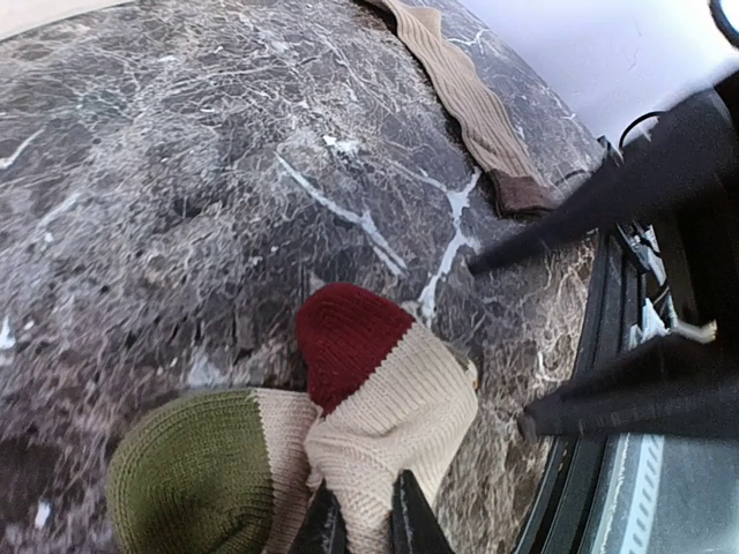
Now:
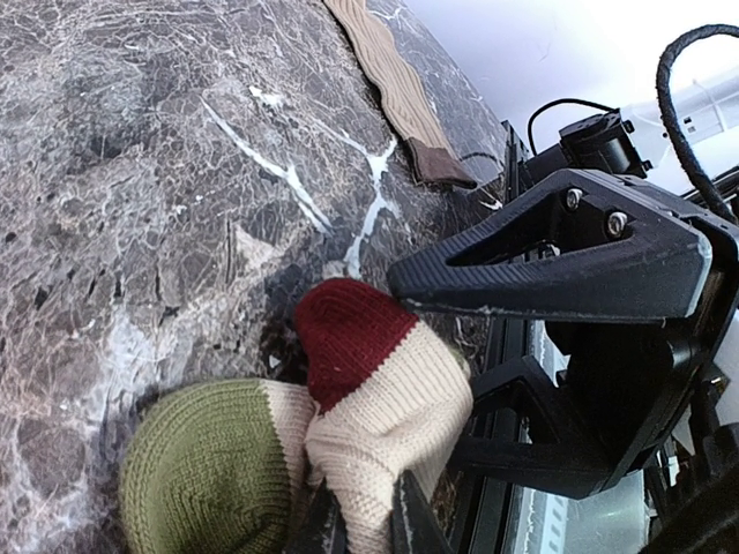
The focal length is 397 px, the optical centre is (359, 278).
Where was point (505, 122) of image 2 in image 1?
[601, 139]
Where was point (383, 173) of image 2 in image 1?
[464, 209]
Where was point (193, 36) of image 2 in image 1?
[266, 92]
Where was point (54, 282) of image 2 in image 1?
[143, 326]
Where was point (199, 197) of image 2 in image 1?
[274, 248]
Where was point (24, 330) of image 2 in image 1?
[116, 366]
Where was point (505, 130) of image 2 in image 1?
[601, 147]
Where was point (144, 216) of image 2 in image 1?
[223, 268]
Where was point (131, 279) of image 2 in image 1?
[210, 324]
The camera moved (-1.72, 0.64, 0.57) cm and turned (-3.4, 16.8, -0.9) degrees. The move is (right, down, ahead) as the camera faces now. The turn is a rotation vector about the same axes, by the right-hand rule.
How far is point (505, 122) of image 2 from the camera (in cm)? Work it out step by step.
Match in image 1: (601, 139)
Lens distortion: too large to triangulate
Depth by eye ≈ 59.2 cm
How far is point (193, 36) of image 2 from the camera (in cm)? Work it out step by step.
Match in image 1: (266, 92)
Lens distortion: too large to triangulate
Depth by eye ≈ 14.0 cm
